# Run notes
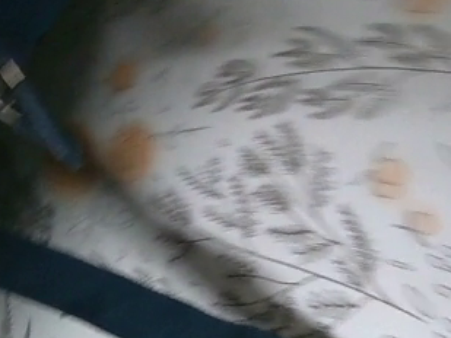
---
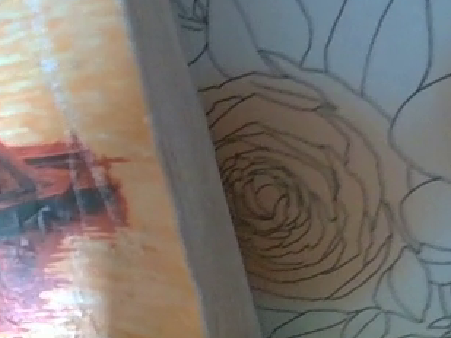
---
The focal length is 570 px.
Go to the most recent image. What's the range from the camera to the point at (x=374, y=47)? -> about 2.8 in
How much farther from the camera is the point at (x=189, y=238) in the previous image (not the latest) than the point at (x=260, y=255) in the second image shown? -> 5.9 in
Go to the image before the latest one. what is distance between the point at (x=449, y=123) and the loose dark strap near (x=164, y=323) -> about 4.8 in
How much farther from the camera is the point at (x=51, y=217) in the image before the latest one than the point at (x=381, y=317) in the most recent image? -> 8.0 in
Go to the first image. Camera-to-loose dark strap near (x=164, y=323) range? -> about 8.2 in
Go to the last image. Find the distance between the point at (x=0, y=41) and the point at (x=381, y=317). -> about 2.7 in
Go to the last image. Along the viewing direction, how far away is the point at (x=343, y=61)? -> about 2.9 in
